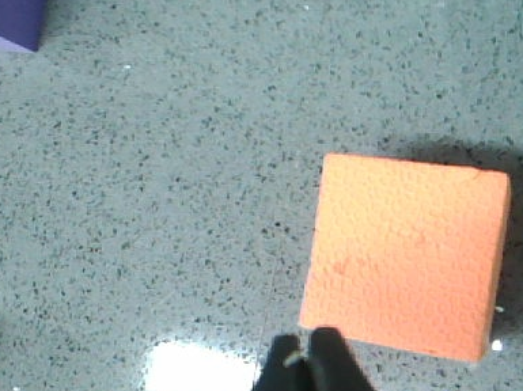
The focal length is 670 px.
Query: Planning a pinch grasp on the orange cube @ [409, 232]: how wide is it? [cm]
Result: roughly 5.9 centimetres
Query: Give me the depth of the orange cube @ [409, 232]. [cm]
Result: roughly 21.3 centimetres
